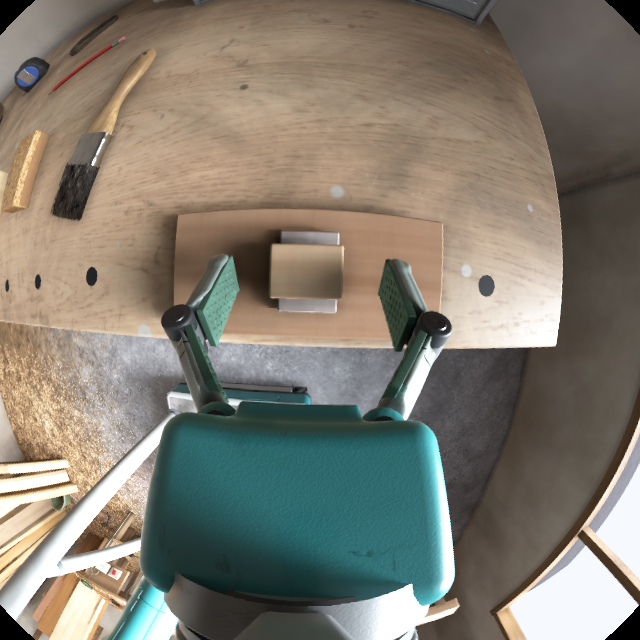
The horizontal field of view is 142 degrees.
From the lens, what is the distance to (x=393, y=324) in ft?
0.39

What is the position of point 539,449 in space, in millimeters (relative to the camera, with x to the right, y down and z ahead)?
(1167, 688, 895)

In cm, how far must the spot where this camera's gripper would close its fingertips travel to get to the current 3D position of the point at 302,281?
0.4

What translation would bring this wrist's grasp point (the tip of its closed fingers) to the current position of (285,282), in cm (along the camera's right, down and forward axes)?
(-1.2, 0.1, 0.2)

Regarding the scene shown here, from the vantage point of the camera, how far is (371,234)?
0.526ft

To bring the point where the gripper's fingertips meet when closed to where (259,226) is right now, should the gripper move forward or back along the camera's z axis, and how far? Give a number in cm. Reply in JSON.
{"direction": "forward", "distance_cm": 2.3}

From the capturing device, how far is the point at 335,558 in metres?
0.03

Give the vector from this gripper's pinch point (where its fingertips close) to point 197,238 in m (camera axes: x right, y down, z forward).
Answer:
(-0.078, -0.035, 0.023)

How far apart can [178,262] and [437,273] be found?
0.593 feet

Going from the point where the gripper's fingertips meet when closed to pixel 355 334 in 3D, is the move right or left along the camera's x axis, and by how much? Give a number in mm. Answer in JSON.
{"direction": "right", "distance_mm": 30}

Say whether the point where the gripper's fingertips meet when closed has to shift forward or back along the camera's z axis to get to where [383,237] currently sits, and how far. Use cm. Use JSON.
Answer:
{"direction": "forward", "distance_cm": 2.6}

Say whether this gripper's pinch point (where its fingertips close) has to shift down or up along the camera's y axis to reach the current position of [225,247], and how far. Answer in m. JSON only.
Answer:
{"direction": "up", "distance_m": 0.027}

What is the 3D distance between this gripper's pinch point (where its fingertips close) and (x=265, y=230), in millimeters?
53

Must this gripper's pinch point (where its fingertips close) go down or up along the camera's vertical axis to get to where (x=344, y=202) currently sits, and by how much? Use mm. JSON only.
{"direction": "up", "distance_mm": 65}

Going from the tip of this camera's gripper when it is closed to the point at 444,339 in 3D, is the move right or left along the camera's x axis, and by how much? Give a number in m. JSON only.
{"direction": "right", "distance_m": 0.056}

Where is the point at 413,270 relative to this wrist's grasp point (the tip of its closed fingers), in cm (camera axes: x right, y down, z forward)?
(6.9, -1.2, 2.9)

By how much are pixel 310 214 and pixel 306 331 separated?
0.251ft

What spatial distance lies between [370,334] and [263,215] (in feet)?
0.35

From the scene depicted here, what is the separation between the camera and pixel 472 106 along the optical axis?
0.532ft

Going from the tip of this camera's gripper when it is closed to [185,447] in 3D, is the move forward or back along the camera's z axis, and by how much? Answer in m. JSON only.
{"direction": "back", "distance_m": 0.087}
